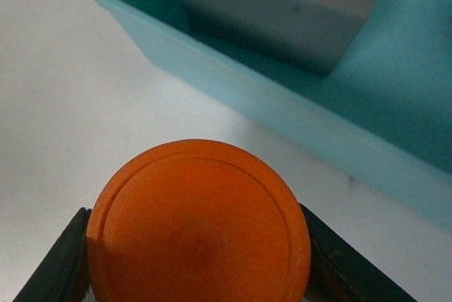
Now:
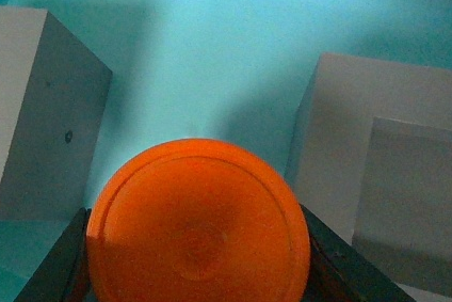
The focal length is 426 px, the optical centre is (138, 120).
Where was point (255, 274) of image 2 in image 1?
moved
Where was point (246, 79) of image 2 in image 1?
out of view
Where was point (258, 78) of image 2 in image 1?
out of view
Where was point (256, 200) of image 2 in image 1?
moved
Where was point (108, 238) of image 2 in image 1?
moved
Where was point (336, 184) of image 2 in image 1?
out of view
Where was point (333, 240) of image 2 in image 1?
on the gripper
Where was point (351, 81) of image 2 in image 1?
out of view
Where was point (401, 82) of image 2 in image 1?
out of view
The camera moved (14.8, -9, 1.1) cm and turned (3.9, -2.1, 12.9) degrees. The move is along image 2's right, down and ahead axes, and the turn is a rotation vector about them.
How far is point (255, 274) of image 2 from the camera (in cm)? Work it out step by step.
Same point in image 1: it moved, so can't triangulate
Estimated depth ~ 8.2 cm
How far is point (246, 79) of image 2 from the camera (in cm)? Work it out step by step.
Same point in image 1: out of view, so can't triangulate
Estimated depth ~ 23.4 cm
